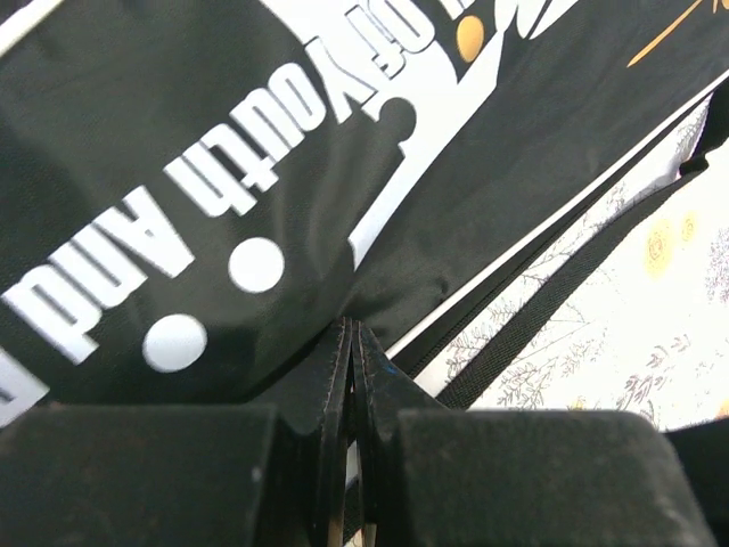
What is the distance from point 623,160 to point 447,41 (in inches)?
5.38

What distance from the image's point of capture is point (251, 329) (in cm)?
13.8

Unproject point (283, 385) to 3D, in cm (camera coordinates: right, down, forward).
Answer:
(-1.5, 2.2, 9.1)

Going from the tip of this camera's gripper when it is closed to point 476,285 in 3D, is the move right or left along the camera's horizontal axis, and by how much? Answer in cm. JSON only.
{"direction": "right", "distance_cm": 5.3}

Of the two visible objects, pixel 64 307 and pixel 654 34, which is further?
pixel 654 34

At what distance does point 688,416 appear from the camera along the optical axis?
0.34m

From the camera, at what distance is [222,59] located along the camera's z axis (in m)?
0.12

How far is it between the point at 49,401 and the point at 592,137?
0.810ft

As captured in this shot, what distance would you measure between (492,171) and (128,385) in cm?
15.6

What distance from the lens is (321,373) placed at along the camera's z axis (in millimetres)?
100

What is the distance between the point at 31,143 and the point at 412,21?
0.403 feet

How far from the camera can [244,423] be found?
0.04m

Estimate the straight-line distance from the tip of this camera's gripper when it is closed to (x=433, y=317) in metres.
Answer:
0.04

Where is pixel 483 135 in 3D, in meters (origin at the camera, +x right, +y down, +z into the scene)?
(0.052, -0.058, 0.183)

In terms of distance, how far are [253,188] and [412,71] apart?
73 millimetres

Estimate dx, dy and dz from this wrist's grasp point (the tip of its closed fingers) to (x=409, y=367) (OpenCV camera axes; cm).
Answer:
(2.3, 1.8, 3.0)

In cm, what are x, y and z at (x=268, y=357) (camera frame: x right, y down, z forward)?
(-2.8, 2.5, 14.2)

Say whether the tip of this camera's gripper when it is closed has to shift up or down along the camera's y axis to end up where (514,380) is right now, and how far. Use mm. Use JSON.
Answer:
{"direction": "down", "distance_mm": 32}

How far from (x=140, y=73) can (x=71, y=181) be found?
0.03m

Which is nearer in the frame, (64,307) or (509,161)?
(64,307)

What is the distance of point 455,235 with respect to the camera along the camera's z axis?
0.18 metres

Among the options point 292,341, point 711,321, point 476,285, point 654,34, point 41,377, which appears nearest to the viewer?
point 41,377

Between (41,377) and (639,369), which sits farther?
(639,369)

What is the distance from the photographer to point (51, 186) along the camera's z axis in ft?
0.35

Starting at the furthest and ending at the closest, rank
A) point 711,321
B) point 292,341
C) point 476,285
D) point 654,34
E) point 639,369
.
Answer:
1. point 711,321
2. point 639,369
3. point 654,34
4. point 476,285
5. point 292,341

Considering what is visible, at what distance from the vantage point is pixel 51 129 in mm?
106

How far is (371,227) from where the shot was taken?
0.16 m
